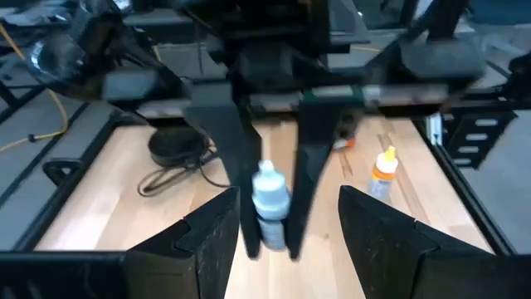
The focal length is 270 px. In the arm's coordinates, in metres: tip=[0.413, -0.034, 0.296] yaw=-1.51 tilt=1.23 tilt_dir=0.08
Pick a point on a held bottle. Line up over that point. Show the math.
Held bottle: pixel (270, 203)
Going straight down, the gripper lands at: (292, 242)
Offset right in the picture: about -0.010 m
Offset up in the picture: about 0.011 m
Picture right, in the arm's axes = (cos(yaw), sin(yaw)) = (cos(-1.51), sin(-1.51)) = (0.061, -0.998)
Picture up, in the arm's axes = (-sin(yaw), cos(yaw)) = (0.998, 0.061)
Move = offset right * picture right + offset up * picture up = -0.010 * (0.061, -0.998) + 0.011 * (0.998, 0.061) = (0.010, 0.011) m
New position = tip + move = (0.413, -0.034) + (0.010, 0.011) = (0.423, -0.023) m
Distance to move = sqrt(0.010^2 + 0.011^2) = 0.015 m
Lined up already (within 0.02 m)? 0.015 < 0.02, so yes
